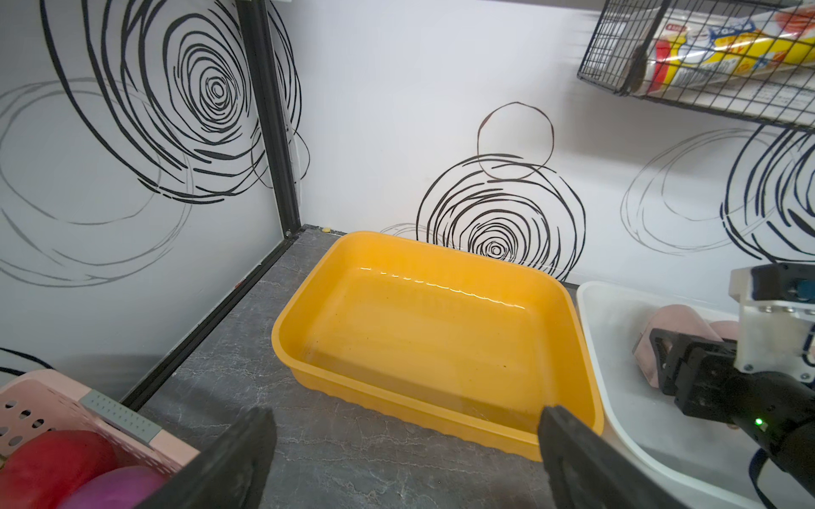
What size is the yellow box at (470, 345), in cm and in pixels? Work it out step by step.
True span ≈ 35.2 cm
Opposite edges: (295, 292), (596, 384)
Apparent span = √((596 − 295)² + (384 − 292)²) = 315 px
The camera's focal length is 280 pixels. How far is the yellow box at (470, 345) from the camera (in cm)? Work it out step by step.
Depth = focal length × true span ÷ apparent span = 280 × 35.2 ÷ 315 = 31.3 cm
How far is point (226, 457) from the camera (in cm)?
7.4
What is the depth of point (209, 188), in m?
0.429
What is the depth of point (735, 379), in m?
0.261
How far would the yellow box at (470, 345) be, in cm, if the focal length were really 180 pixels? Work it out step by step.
Depth = focal length × true span ÷ apparent span = 180 × 35.2 ÷ 315 = 20.1 cm
